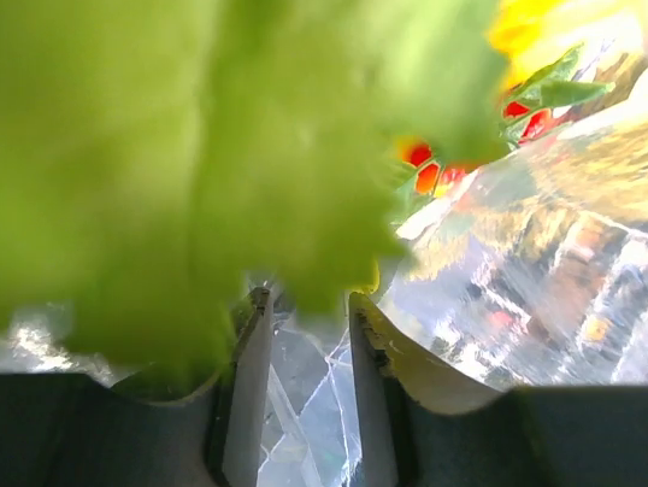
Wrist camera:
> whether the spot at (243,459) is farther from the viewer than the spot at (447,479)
Yes
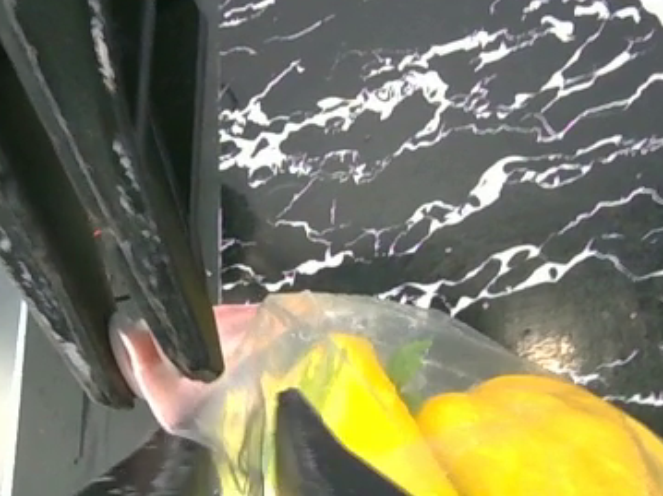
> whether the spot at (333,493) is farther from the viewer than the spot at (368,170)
No
